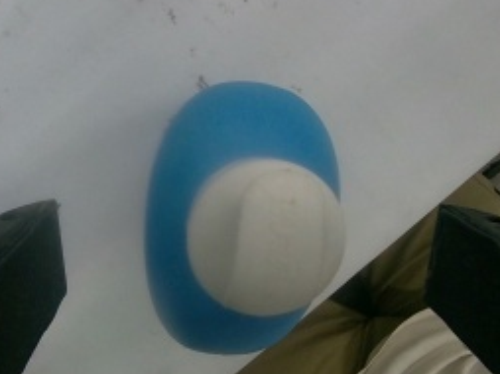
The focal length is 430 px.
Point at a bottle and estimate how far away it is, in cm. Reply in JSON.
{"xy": [217, 166], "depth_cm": 9.2}
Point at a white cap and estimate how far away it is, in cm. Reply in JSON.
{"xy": [266, 239], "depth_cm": 7.8}
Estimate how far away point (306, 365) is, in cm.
44.1
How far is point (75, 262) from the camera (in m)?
0.28
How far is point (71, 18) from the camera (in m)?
0.25
